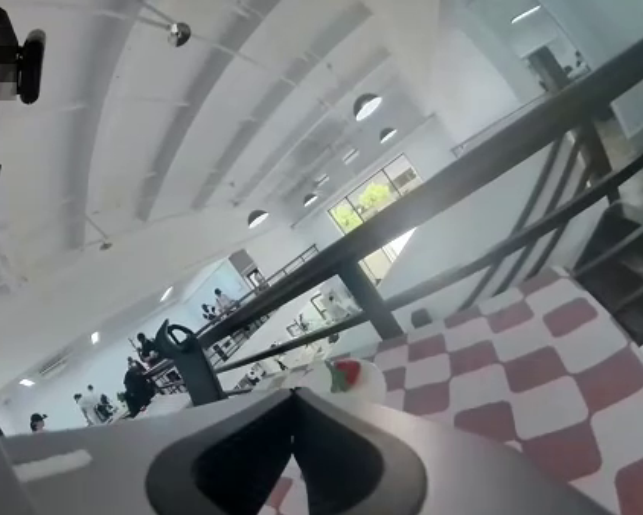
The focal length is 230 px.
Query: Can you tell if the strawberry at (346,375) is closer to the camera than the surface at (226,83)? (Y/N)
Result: Y.
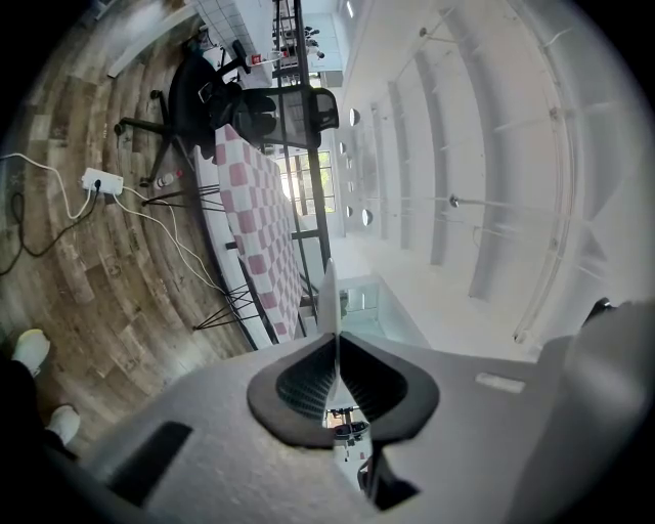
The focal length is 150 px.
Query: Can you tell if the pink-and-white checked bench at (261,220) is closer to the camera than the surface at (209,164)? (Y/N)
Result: Y.
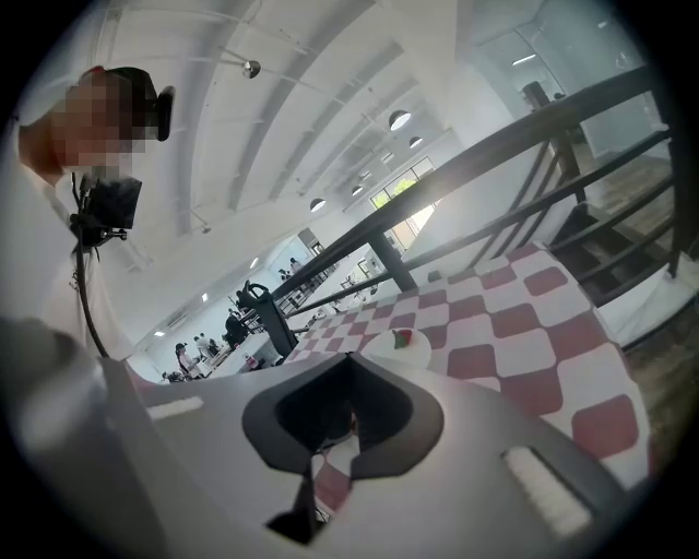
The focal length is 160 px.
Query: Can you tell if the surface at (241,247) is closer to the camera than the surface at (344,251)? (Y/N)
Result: N.
